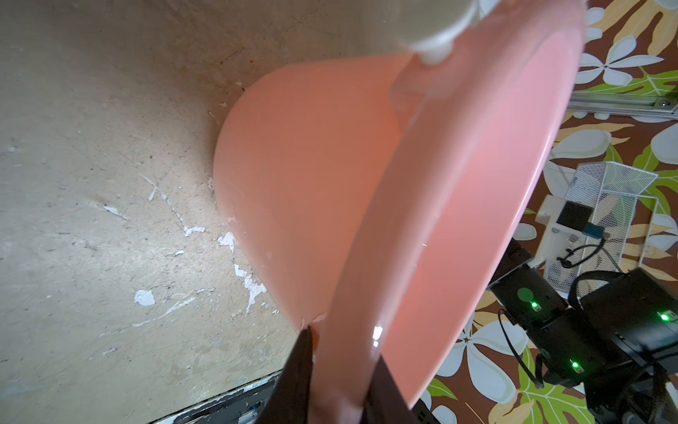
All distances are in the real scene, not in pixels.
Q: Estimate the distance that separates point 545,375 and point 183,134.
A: A string stretched from point 545,375 to point 183,134 would measure 438 millimeters.
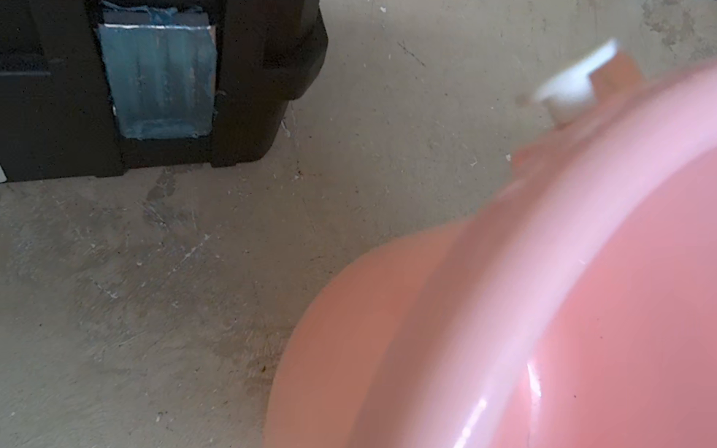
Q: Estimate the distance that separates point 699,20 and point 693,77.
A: A string stretched from point 699,20 to point 693,77 would measure 685 millimeters.
